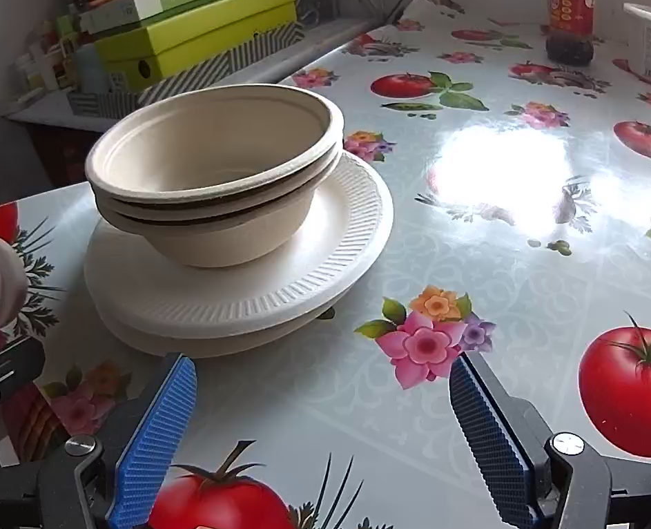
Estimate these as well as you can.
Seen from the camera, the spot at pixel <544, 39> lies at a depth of 524 mm.
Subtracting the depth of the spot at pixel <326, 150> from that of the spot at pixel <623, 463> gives -110 mm.
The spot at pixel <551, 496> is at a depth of 65 mm.
